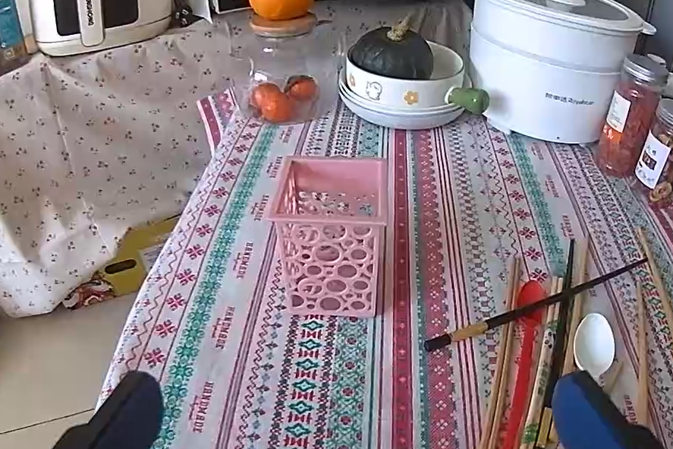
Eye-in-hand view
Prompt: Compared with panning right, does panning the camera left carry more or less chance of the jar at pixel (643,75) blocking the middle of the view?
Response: Less

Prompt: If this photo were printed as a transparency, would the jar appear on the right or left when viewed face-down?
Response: Left

